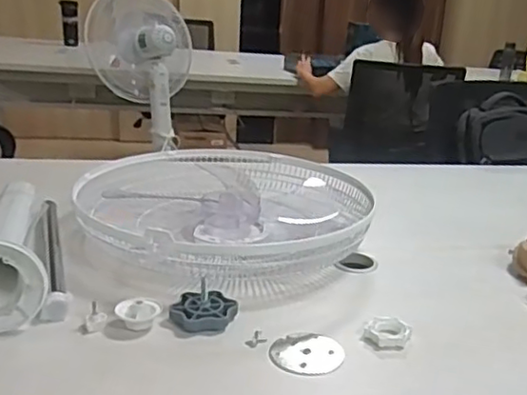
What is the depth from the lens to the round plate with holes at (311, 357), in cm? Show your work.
Edge pixels: (268, 354), (344, 354)
Physical span parallel to the image plane ≈ 8.7 cm
Span in pixels = 344 − 268 = 76 px
Focal length ≈ 630 px
Distance = focal length × physical span / span in pixels = 630 × 8.7 / 76 = 72.1 cm
